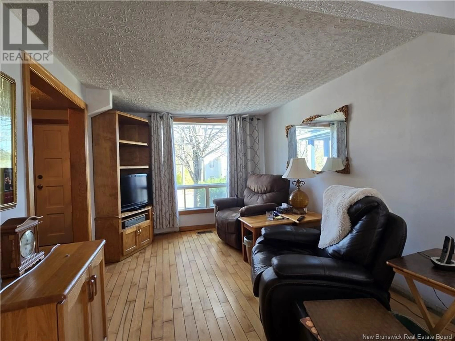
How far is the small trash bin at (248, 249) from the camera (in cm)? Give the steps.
Endpoints: (247, 235), (251, 264)
Real size ≈ 37.1 cm
Size in the image = √((251 − 247)² + (264 − 235)²) = 29 px
Focal length ≈ 210 px
Distance = focal length × real size ÷ size in the image = 210 × 37.1 ÷ 29 = 268.7 cm
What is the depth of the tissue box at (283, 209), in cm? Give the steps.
Endpoints: (275, 211), (292, 209)
Real size ≈ 24.8 cm
Size in the image = √((292 − 275)² + (211 − 209)²) = 17 px
Distance = focal length × real size ÷ size in the image = 210 × 24.8 ÷ 17 = 306.4 cm
